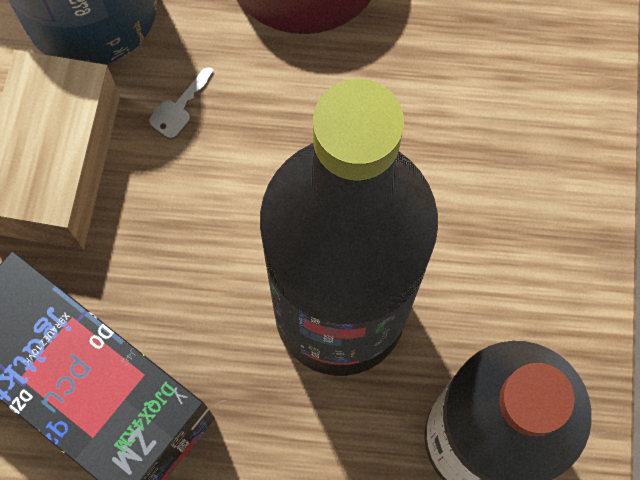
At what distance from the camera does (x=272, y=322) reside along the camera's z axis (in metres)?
0.667

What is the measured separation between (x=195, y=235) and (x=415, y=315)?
13.8 cm

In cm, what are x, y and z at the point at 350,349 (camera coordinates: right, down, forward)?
(1.5, 5.5, 57.6)

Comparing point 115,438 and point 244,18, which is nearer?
point 115,438

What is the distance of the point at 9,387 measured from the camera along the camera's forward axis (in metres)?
0.588

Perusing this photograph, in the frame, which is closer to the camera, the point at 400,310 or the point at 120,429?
the point at 400,310

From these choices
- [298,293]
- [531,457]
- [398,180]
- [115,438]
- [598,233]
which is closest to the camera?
[398,180]

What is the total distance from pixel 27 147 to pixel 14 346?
0.119 meters

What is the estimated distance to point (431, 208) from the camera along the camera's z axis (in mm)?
483

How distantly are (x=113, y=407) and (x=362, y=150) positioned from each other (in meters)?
0.266

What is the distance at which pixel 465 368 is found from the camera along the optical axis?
0.542 metres

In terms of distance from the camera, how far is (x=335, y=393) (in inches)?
25.85

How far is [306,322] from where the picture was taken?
534 millimetres

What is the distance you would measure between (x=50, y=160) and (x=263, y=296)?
0.470ft

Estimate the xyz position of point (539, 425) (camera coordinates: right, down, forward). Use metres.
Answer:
(0.093, 0.079, 0.488)

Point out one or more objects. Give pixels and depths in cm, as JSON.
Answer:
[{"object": "key", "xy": [176, 110], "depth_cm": 69.9}, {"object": "block", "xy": [53, 146], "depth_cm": 64.6}]

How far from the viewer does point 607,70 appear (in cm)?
71.0

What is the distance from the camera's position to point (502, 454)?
1.701 feet
